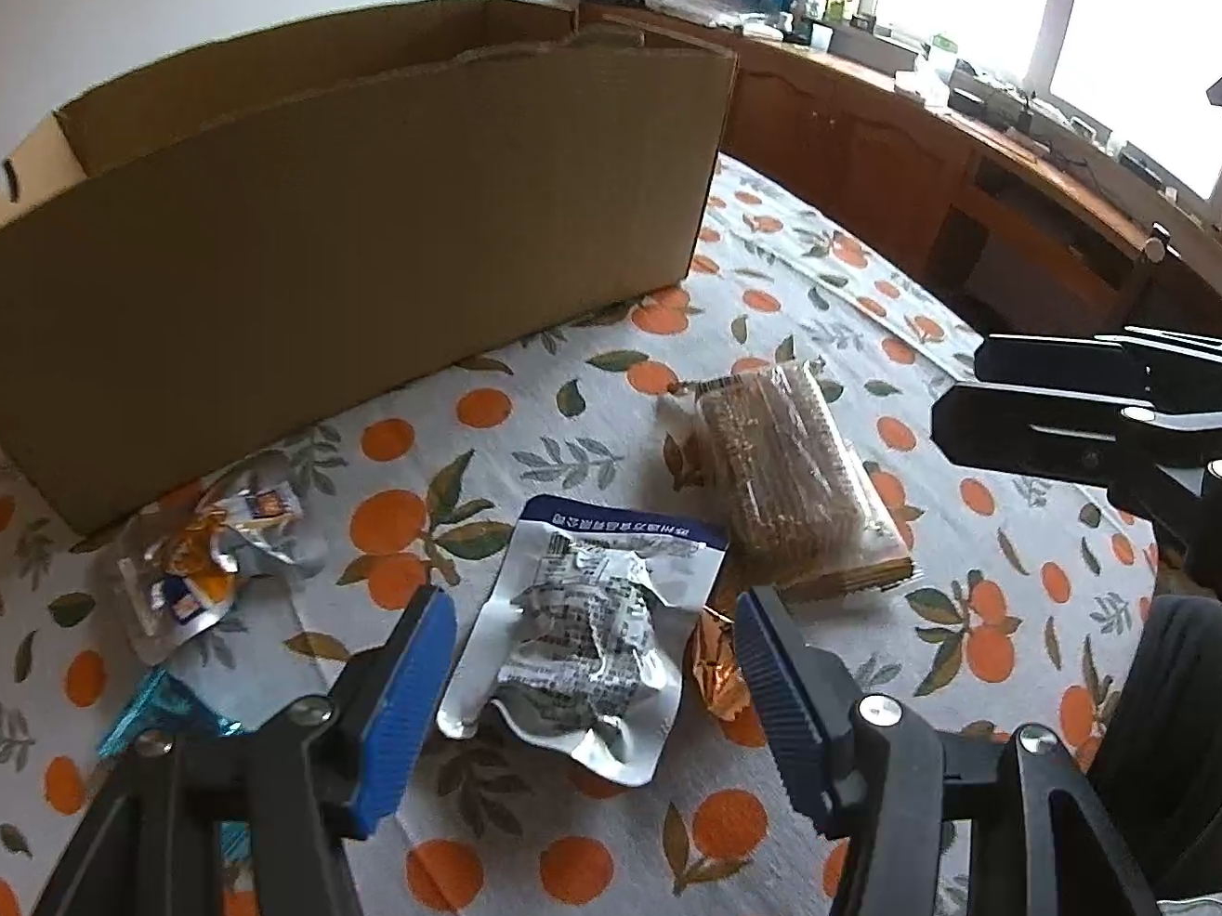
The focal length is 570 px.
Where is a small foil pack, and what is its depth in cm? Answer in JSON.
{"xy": [583, 630], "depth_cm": 13.9}
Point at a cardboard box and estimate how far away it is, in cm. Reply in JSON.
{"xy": [263, 231], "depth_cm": 13.1}
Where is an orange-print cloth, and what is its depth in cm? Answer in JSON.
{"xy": [536, 898], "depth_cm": 11.0}
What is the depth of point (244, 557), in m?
0.15
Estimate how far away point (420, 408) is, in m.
0.21
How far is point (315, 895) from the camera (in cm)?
4.2
